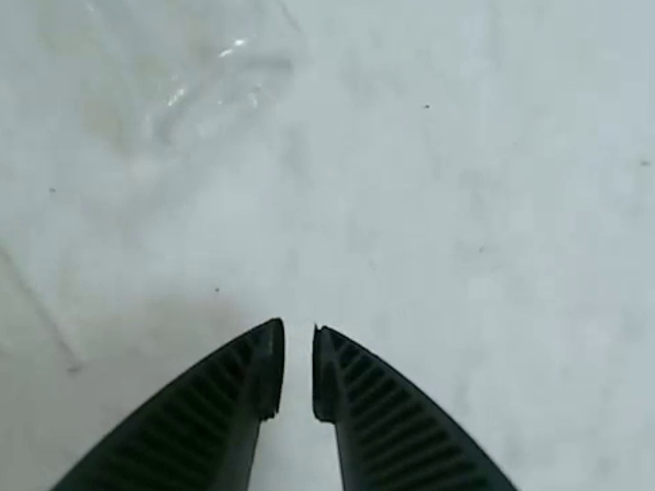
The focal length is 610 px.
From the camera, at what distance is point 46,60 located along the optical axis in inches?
6.45

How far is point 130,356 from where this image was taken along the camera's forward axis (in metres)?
0.153

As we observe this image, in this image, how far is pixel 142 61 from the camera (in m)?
0.167

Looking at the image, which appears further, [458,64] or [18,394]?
[458,64]

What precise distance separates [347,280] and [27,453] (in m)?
0.089

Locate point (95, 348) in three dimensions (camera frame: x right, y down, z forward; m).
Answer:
(-0.058, 0.026, 0.152)

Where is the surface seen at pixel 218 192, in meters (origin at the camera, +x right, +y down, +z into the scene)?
(-0.029, -0.014, 0.163)

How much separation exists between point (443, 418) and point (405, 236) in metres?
0.072

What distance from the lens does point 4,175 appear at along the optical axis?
157mm

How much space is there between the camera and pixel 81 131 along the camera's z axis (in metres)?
0.161

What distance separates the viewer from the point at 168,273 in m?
0.157

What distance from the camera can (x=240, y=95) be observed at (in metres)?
0.168

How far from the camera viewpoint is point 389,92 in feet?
0.571

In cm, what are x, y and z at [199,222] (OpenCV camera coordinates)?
(-3.4, -0.6, 16.1)

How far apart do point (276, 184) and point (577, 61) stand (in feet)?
0.317

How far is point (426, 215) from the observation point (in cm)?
16.9

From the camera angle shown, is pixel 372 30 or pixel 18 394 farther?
pixel 372 30

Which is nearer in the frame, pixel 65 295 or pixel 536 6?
pixel 65 295

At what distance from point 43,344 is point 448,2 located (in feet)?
0.476

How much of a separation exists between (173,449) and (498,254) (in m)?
0.108

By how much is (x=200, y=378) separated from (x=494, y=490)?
5.6 cm
